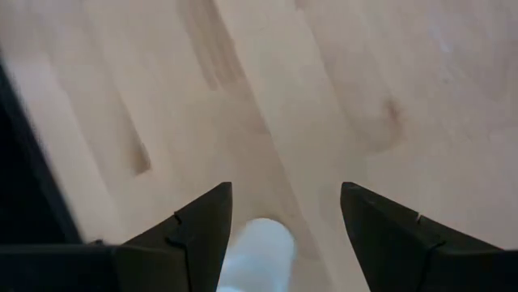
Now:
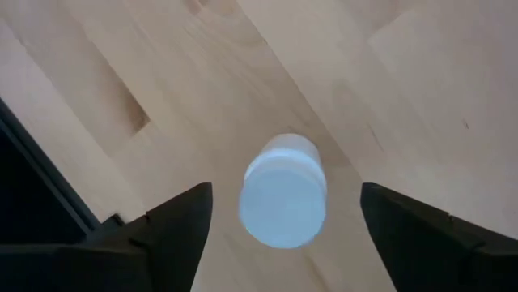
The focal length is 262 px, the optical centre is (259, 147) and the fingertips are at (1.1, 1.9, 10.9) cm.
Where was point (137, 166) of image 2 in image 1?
[131, 203]
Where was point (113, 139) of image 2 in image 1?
[117, 174]
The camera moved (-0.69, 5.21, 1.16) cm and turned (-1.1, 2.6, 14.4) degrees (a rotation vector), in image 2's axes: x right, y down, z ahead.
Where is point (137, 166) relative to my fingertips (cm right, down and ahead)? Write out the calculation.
Match in image 1: (131, 203)
Lens distortion: small
Without the rotation = (131, 203) rotated by (1.1, -2.6, -14.4) degrees = (135, 231)
Disparity in y = 231 − 166 = 65 px
Pixels from centre = 231 − 147 = 84 px
Depth = (focal length × move down − pixels from centre × move ahead) / disparity = (262 × 5.21 − 84 × 1.16) / 65 = (1365.02 − 97.44) / 65 = 1267.58 / 65 = 19.5 cm
Right of the camera = (x − centre x) × depth / focal length = (137 − 259) × 19.5 / 262 = -9.1 cm
Down from the camera = (y − centre y) × depth / focal length = (166 − 147) × 19.5 / 262 = 1.4 cm
From the fingertips = (right, down, depth) − fingertips = (-9.1, 1.4, 19.5) − (1.1, 1.9, 10.9) = (-10.2, -0.5, 8.6) cm
If I closed now, would that point be between the fingertips? no
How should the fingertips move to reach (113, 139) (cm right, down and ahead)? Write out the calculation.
Match in image 1: (117, 174)
Lens distortion: small
Without the rotation = (117, 174) rotated by (1.1, -2.6, -14.4) degrees = (113, 206)
Disparity in y = 206 − 139 = 67 px
Pixels from centre = 206 − 147 = 59 px
Depth = (focal length × move down − pixels from centre × move ahead) / disparity = (262 × 5.21 − 59 × 1.16) / 67 = (1365.02 − 68.44) / 67 = 1296.58 / 67 = 19.4 cm
Right of the camera = (x − centre x) × depth / focal length = (113 − 259) × 19.4 / 262 = -10.8 cm
Down from the camera = (y − centre y) × depth / focal length = (139 − 147) × 19.4 / 262 = -0.6 cm
From the fingertips = (right, down, depth) − fingertips = (-10.8, -0.6, 19.4) − (1.1, 1.9, 10.9) = (-11.9, -2.5, 8.5) cm
If I closed now, would that point be between the fingertips? no
